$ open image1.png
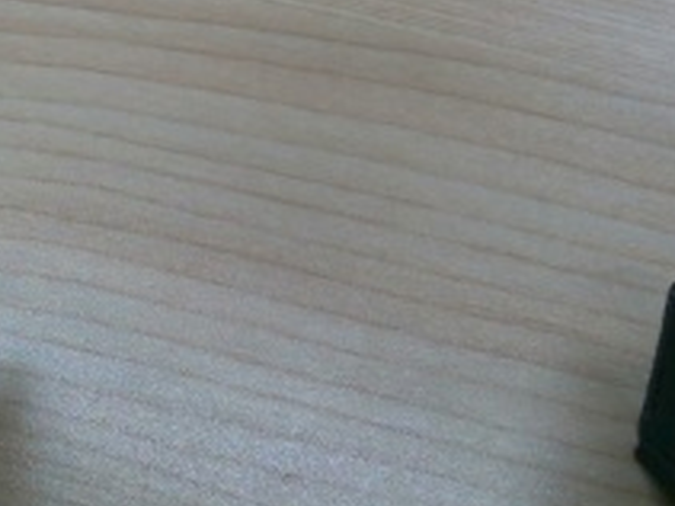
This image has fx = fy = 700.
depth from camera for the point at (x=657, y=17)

14.0 cm

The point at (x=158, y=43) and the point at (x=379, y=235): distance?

5.4 cm

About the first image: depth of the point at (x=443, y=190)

11.6 cm

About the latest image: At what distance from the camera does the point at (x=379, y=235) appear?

11.0 cm

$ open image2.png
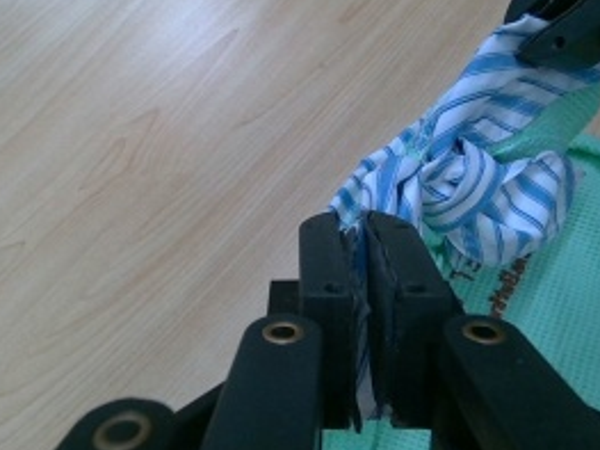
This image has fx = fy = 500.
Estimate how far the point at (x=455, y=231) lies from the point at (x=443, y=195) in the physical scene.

1.6 cm

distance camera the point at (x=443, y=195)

12.7 cm

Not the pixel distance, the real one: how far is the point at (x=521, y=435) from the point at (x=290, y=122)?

22.3 cm

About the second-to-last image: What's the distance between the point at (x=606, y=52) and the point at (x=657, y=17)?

1.5 cm

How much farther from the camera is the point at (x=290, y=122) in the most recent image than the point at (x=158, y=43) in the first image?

13.6 cm

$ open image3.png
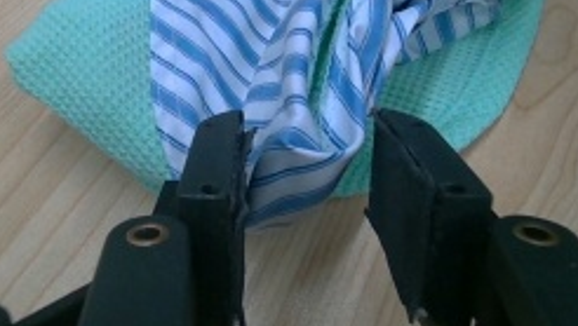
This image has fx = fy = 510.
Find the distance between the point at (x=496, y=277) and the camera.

7.0 cm

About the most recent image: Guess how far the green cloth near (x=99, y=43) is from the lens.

13.8 cm

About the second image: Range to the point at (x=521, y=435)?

5.2 cm

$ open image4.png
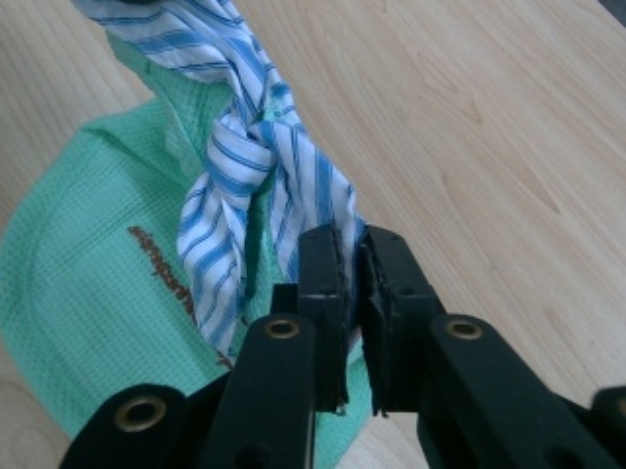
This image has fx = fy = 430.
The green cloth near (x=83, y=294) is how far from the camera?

17.4 cm

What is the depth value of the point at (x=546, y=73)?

29.2 cm

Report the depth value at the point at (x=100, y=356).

16.7 cm

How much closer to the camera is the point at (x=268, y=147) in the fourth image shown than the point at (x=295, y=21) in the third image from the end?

19.7 cm

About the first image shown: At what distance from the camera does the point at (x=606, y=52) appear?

13.4 cm

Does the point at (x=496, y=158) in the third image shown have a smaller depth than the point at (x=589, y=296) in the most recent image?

Yep

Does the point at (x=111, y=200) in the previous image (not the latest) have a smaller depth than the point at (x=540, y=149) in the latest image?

Yep

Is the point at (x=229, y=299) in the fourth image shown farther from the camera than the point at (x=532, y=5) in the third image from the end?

Nope

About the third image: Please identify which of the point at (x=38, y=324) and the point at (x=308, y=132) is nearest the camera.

The point at (x=38, y=324)

